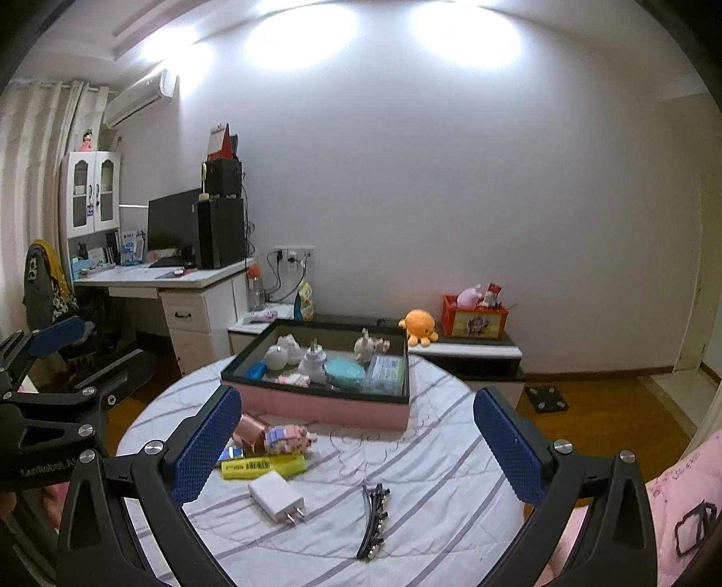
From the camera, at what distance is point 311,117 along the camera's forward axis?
49.40 inches

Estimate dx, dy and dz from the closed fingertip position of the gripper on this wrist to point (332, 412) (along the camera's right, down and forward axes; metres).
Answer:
(-0.031, 0.102, 0.227)

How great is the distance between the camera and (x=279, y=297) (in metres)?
1.605

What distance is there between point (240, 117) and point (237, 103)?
118 mm

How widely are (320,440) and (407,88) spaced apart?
1.611 meters

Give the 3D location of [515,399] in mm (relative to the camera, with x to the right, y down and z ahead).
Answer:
(812, 457, 1191)

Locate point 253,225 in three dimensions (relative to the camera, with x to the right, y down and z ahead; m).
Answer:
(-0.593, -0.491, 1.504)

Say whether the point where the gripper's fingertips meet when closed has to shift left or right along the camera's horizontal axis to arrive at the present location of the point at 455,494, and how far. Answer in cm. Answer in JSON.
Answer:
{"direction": "right", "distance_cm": 10.9}

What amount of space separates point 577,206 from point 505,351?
1.018 metres

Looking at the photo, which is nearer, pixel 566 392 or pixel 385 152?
pixel 385 152

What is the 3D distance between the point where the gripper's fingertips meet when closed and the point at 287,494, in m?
0.193

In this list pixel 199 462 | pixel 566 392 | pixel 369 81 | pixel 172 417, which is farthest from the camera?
pixel 566 392

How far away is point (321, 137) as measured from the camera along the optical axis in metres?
1.290

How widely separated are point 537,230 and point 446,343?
33.27 inches

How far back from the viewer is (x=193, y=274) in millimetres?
1175

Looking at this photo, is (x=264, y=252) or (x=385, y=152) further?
(x=264, y=252)

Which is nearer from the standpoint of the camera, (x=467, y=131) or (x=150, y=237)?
(x=467, y=131)

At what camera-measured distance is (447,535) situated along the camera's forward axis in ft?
0.627

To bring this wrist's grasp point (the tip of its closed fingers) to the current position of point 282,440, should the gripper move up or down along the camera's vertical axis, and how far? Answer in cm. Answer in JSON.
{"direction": "down", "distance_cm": 10.8}

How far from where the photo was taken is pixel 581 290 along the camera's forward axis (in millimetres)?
1325

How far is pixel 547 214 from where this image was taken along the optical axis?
1.233 meters

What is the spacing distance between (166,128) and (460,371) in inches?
97.08

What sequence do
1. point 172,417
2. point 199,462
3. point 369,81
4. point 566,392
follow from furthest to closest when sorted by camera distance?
point 566,392 → point 369,81 → point 172,417 → point 199,462

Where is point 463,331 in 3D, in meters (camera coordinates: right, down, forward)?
(0.539, 0.109, 1.307)

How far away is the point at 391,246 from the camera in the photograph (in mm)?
1436

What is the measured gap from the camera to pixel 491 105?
108.4 cm

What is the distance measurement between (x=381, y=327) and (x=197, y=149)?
174.2 centimetres
